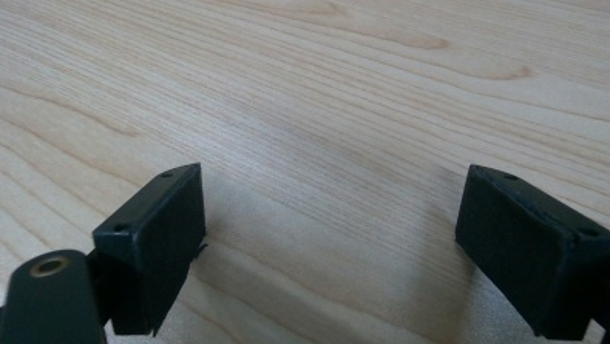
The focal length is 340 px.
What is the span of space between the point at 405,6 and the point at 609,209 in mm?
109

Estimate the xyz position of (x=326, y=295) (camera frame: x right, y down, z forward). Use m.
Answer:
(0.006, 0.035, 0.095)

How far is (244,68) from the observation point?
134mm

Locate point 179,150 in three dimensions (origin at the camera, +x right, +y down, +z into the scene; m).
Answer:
(-0.044, -0.008, 0.116)

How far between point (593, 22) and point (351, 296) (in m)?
0.16

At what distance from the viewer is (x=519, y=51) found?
139mm

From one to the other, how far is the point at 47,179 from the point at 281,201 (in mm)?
80

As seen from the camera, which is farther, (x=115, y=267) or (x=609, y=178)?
(x=609, y=178)

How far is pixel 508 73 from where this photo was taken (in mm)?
133

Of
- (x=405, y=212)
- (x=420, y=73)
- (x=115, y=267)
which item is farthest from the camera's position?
(x=420, y=73)

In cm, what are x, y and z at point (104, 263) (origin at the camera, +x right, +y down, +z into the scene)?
(-3.7, 1.7, 6.1)

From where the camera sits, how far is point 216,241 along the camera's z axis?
0.335 ft

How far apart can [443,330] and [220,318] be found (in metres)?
0.06

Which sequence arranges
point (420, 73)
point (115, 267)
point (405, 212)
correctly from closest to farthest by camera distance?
point (115, 267) → point (405, 212) → point (420, 73)

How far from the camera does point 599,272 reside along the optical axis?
2.36 inches

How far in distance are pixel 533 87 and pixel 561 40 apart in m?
0.03

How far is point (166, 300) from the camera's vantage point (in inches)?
2.79

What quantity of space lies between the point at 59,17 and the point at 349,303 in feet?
0.56

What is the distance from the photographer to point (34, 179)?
0.11 meters

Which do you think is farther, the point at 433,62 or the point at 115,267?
the point at 433,62

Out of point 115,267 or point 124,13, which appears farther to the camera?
point 124,13

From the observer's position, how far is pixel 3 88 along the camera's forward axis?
0.13 metres

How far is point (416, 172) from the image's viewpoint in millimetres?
113
